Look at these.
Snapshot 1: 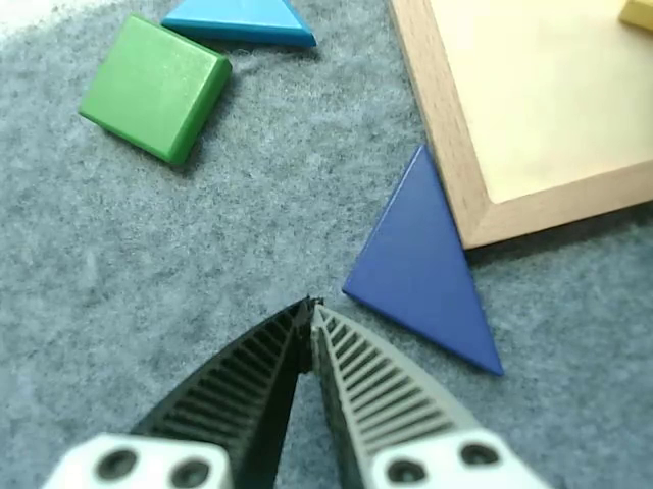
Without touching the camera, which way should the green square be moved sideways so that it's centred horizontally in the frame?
right
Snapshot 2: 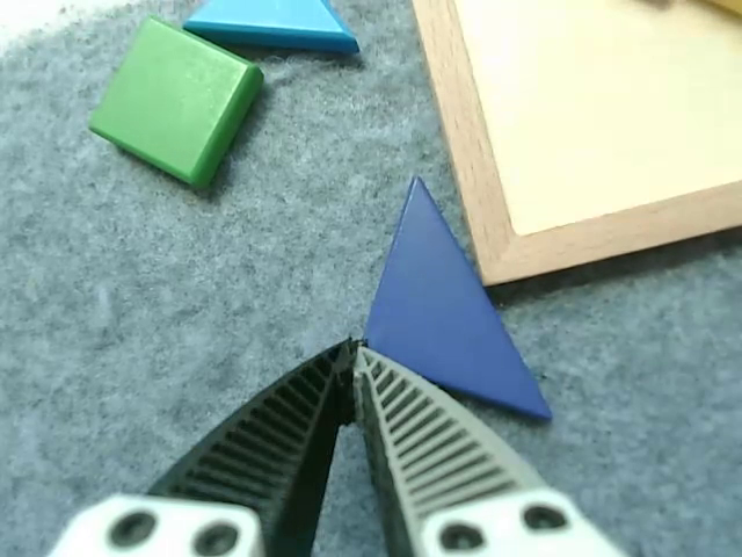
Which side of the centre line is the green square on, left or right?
left
